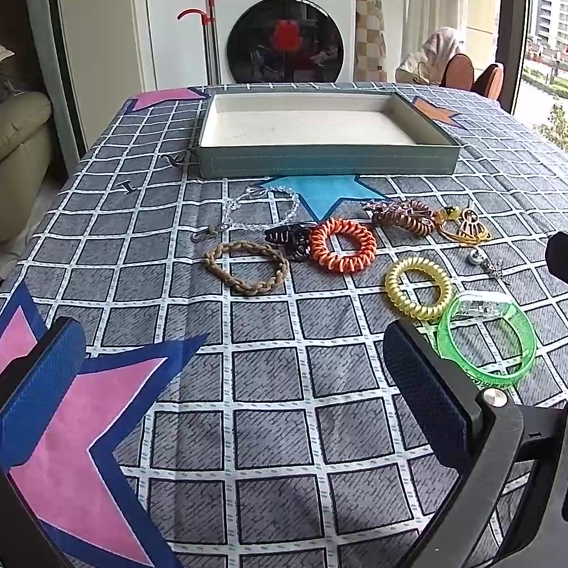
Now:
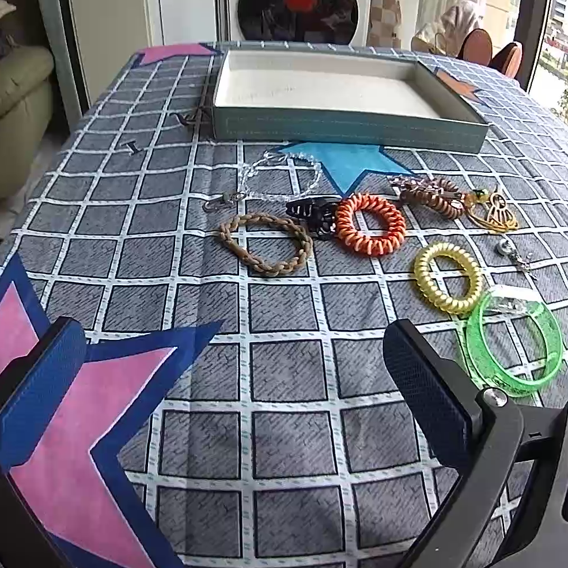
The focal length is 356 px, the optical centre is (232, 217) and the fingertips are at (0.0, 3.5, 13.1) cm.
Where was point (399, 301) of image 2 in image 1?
[370, 311]
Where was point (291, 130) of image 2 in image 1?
[272, 166]
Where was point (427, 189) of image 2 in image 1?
[397, 210]
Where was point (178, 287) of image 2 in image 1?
[169, 307]
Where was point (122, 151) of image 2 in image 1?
[118, 190]
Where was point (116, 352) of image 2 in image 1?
[113, 364]
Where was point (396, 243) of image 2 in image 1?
[366, 260]
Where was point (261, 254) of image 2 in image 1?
[242, 277]
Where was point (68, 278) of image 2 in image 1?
[70, 302]
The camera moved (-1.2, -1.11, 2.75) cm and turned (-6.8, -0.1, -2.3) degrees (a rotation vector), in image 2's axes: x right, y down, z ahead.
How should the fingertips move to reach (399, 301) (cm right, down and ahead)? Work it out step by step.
Match in image 1: (370, 311)
Lens distortion: too large to triangulate
Estimated depth ≈ 19.4 cm
Right of the camera ≈ 10.1 cm
Down from the camera ≈ 5.0 cm
Offset = (right, down, depth) - fingertips = (10.1, 5.0, 19.4) - (0.0, 3.5, 13.1) = (10.1, 1.5, 6.3) cm
Between the fingers? no
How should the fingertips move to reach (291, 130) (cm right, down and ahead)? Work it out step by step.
Match in image 1: (272, 166)
Lens distortion: too large to triangulate
Estimated depth ≈ 32.2 cm
Right of the camera ≈ 5.5 cm
Down from the camera ≈ -8.2 cm
Offset = (right, down, depth) - fingertips = (5.5, -8.2, 32.2) - (0.0, 3.5, 13.1) = (5.5, -11.7, 19.1) cm
Between the fingers? no
